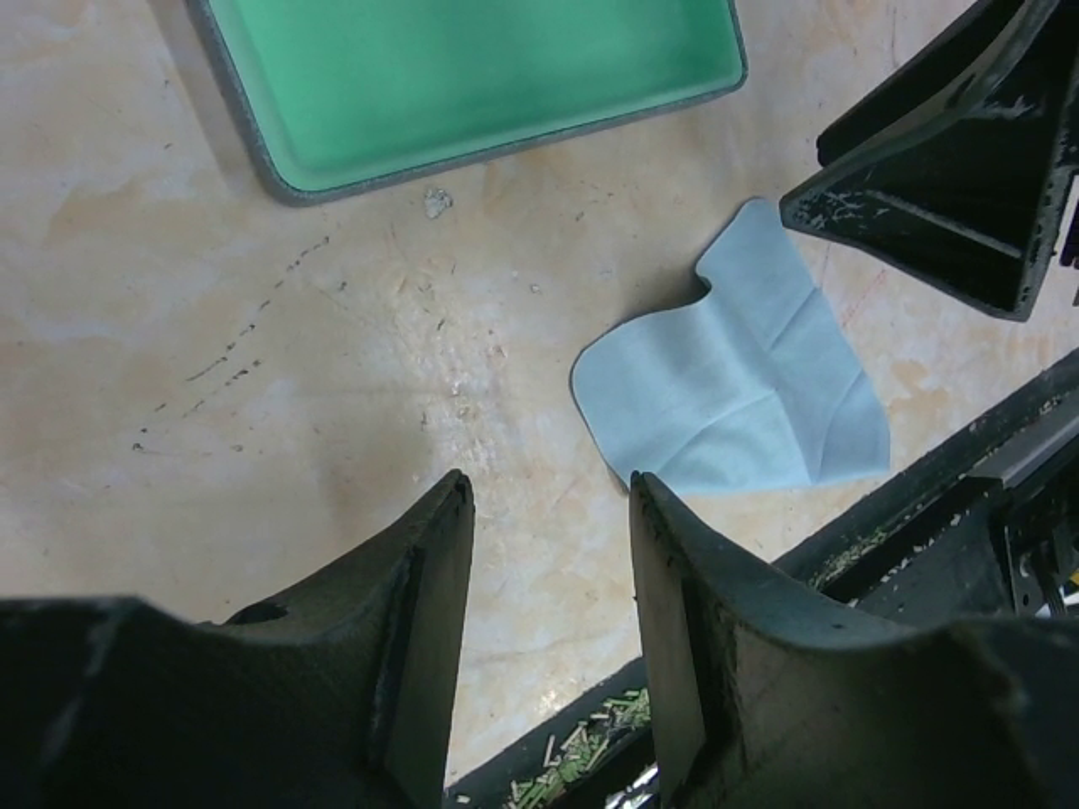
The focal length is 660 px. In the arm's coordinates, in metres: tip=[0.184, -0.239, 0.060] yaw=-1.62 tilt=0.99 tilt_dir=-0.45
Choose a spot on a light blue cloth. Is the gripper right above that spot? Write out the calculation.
Light blue cloth: pixel (735, 391)
Going straight down, the gripper lands at: (466, 471)
Gap right in the picture ≈ 0.103 m
Gap up in the picture ≈ 0.024 m
Picture right, in the arm's axes = (cos(yaw), sin(yaw)) = (cos(-1.62), sin(-1.62)) = (-0.049, -0.999)
Picture up, in the arm's axes = (-sin(yaw), cos(yaw)) = (0.999, -0.049)
Move = gap right × picture right + gap up × picture up = 0.103 × (-0.049, -0.999) + 0.024 × (0.999, -0.049) = (0.019, -0.104) m
Goal = tip + move = (0.184, -0.239) + (0.019, -0.104) = (0.203, -0.343) m
Distance to move = √(0.019² + (-0.104)²) = 0.106 m
Lined up (within 0.02 m)? 0.106 ≥ 0.02, so no
